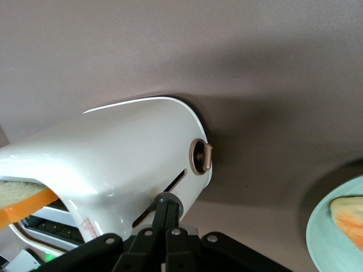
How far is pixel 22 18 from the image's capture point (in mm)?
348

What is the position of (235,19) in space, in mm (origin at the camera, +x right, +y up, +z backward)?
(49, 112, -207)

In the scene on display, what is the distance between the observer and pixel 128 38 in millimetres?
271

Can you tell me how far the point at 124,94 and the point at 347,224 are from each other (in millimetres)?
297

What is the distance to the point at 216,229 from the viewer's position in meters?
0.329

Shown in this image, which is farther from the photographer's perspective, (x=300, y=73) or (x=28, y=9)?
(x=28, y=9)

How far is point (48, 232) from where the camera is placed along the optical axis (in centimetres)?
24.1

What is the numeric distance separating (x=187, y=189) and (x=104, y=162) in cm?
9.2

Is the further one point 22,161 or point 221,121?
point 221,121

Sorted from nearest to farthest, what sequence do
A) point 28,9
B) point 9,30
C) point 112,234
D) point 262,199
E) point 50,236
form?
1. point 112,234
2. point 50,236
3. point 262,199
4. point 28,9
5. point 9,30

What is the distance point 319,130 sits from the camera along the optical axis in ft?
0.690

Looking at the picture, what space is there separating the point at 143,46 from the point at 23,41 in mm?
254

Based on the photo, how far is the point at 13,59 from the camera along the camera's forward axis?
1.327ft

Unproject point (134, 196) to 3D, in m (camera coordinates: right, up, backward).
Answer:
(-0.035, -0.044, -0.157)

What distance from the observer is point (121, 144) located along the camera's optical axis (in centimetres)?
17.1

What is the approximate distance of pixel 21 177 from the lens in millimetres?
182

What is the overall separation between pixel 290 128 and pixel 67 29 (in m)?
0.325

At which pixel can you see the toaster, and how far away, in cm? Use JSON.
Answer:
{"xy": [125, 152], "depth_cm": 16.6}
